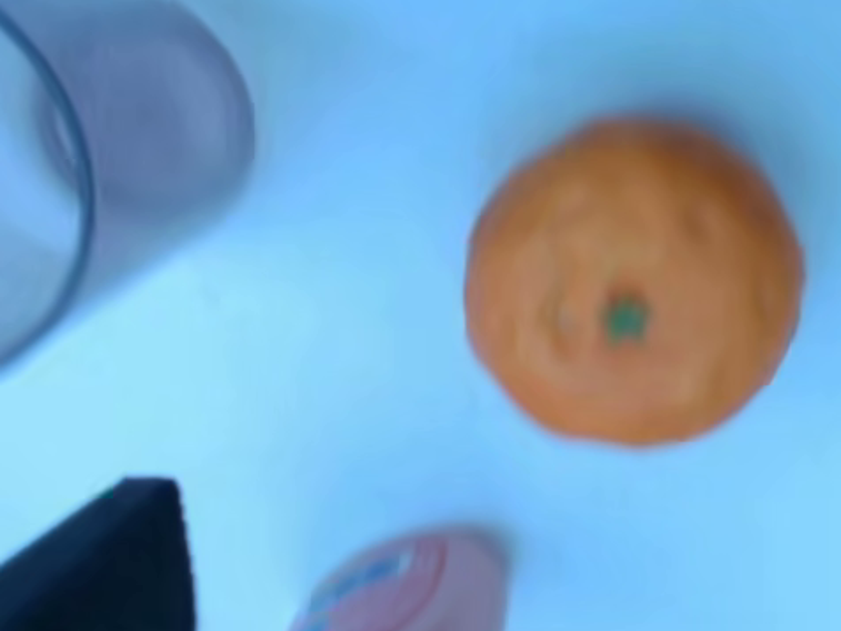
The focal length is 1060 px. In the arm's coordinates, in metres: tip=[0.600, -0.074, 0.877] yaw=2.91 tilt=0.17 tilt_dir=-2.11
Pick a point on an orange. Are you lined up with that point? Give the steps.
Orange: pixel (635, 280)
Where the gripper would land: (561, 306)
Gap right in the image ≈ 0.014 m
Gap up in the image ≈ 0.005 m
Image right, in the arm's axes = (cos(yaw), sin(yaw)) = (cos(2.91), sin(2.91)) = (-0.973, 0.230)
Image up, in the arm's axes = (-sin(yaw), cos(yaw)) = (-0.230, -0.973)
Move = gap right × image right + gap up × image up = 0.014 × (-0.973, 0.230) + 0.005 × (-0.230, -0.973) = (-0.015, -0.002) m
Goal = tip + move = (0.600, -0.074) + (-0.015, -0.002) = (0.585, -0.076) m
Distance to move = √((-0.015)² + (-0.002)²) = 0.015 m
Lined up (within 0.02 m)? 0.015 < 0.02, so yes
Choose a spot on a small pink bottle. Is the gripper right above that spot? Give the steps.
Small pink bottle: pixel (398, 598)
Where the gripper would land: (561, 306)
Gap right in the image ≈ -0.037 m
Gap up in the image ≈ -0.079 m
Image right, in the arm's axes = (cos(yaw), sin(yaw)) = (cos(2.91), sin(2.91)) = (-0.973, 0.230)
Image up, in the arm's axes = (-sin(yaw), cos(yaw)) = (-0.230, -0.973)
Move = gap right × image right + gap up × image up = -0.037 × (-0.973, 0.230) + (-0.079) × (-0.230, -0.973) = (0.054, 0.068) m
Goal = tip + move = (0.600, -0.074) + (0.054, 0.068) = (0.654, -0.006) m
Distance to move = √(0.054² + 0.068²) = 0.087 m
Lined up (within 0.02 m)? 0.087 ≥ 0.02, so no
